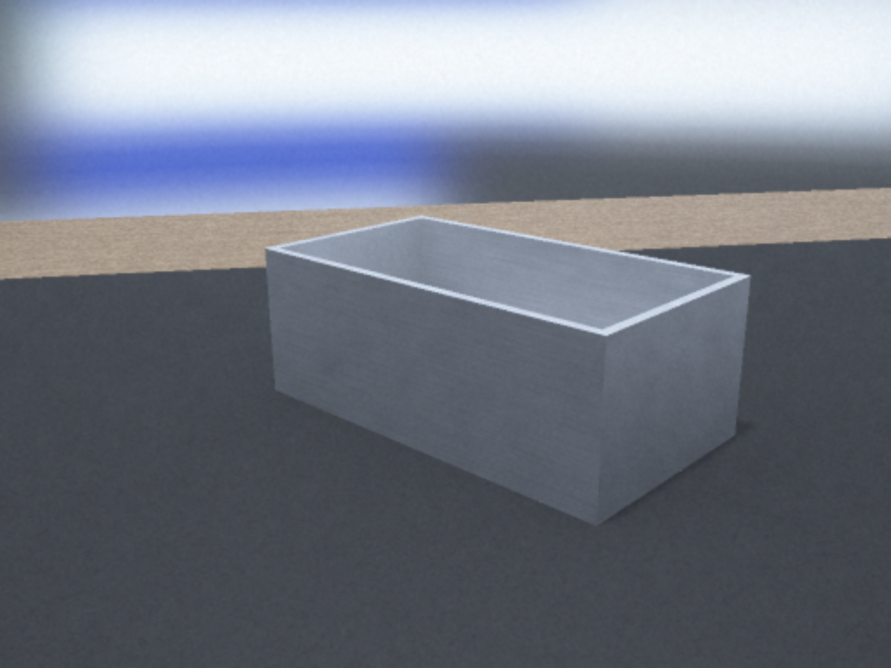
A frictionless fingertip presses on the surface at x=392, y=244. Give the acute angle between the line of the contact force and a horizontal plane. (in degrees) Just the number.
0
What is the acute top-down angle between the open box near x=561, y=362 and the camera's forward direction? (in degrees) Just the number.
46
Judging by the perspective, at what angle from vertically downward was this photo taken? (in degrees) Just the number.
71
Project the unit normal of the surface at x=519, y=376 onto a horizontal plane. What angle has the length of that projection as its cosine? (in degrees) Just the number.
0
